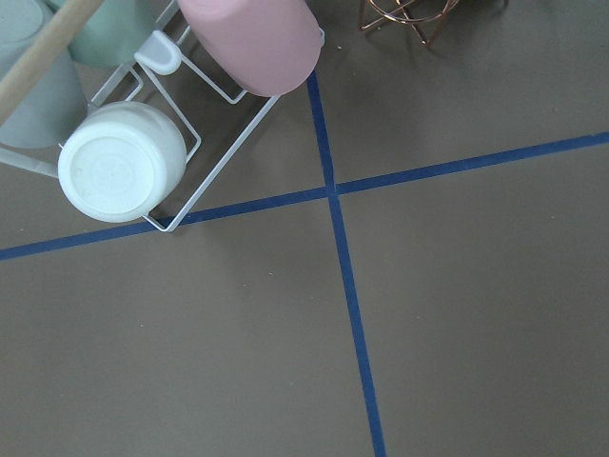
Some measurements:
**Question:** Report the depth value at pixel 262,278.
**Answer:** The camera is 39.6 centimeters from pixel 262,278.

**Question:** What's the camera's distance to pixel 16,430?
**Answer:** Its depth is about 40.3 centimeters.

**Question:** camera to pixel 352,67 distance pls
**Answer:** Looks like 39.6 centimeters.

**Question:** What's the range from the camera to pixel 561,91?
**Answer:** The depth is 38.7 centimeters.

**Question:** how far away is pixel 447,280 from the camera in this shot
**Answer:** That's 38.7 centimeters.

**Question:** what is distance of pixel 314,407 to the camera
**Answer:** Pixel 314,407 sits about 39.0 centimeters away.

